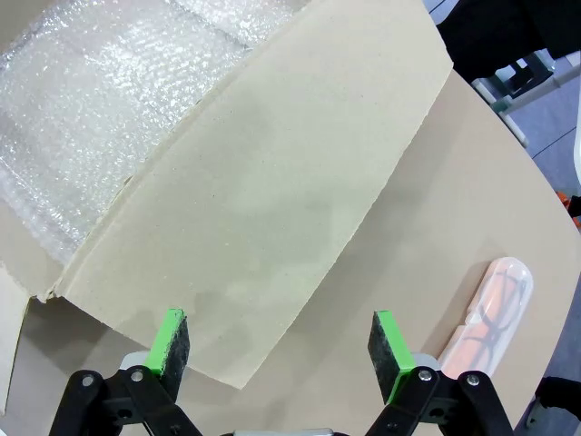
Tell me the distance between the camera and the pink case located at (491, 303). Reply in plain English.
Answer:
The distance between the lens and the pink case located at (491, 303) is 28.3 cm.
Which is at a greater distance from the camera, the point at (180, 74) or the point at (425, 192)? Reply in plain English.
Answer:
When the point at (180, 74) and the point at (425, 192) are compared by camera distance, the farther is the point at (425, 192).
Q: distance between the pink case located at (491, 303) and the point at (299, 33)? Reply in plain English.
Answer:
The direct distance between the pink case located at (491, 303) and the point at (299, 33) works out to 29.8 cm.
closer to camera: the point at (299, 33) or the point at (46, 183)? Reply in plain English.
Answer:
Looking at the point at (299, 33) and the point at (46, 183), what sits nearer the lens is the point at (299, 33).
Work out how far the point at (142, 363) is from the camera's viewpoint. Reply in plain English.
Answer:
The point at (142, 363) appears at a camera distance of 9.1 cm.
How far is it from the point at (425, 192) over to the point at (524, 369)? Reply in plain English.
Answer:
The straight-line distance between the point at (425, 192) and the point at (524, 369) is 25.7 cm.
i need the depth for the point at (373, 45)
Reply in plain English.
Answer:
The camera depth at the point at (373, 45) is 19.6 cm.
